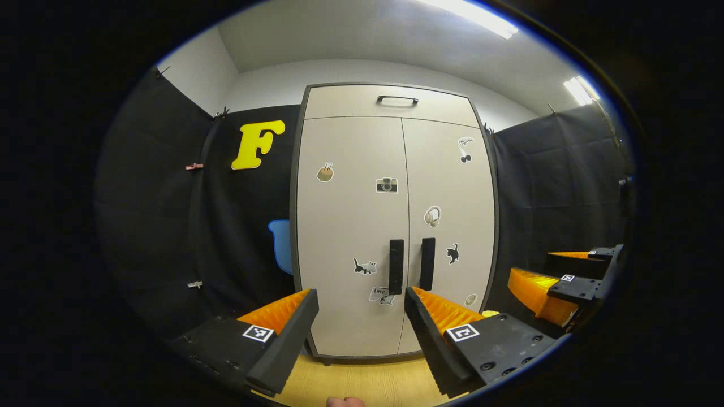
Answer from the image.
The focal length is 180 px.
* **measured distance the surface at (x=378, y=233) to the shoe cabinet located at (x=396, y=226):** 1.7 inches
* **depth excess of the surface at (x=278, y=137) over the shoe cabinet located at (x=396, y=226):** 16.9 inches
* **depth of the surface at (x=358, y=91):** 16.9 inches
